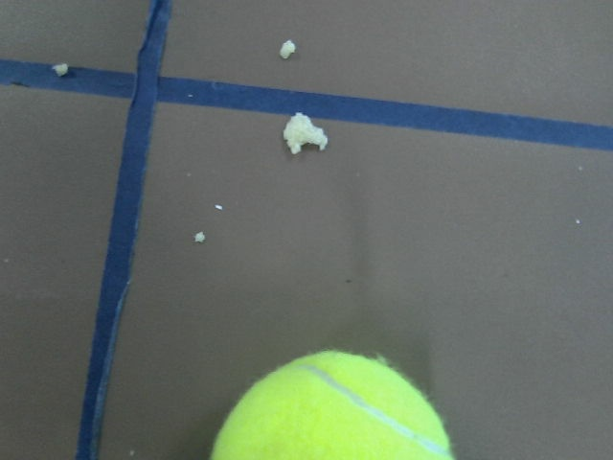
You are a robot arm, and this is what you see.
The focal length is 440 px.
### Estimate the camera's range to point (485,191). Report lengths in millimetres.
172 millimetres

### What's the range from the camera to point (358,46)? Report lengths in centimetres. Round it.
18 centimetres

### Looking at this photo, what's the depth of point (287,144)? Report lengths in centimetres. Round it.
17 centimetres

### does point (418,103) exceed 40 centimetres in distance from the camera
No

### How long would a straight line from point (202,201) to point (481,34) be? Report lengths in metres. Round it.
0.13 metres

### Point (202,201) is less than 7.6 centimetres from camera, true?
No

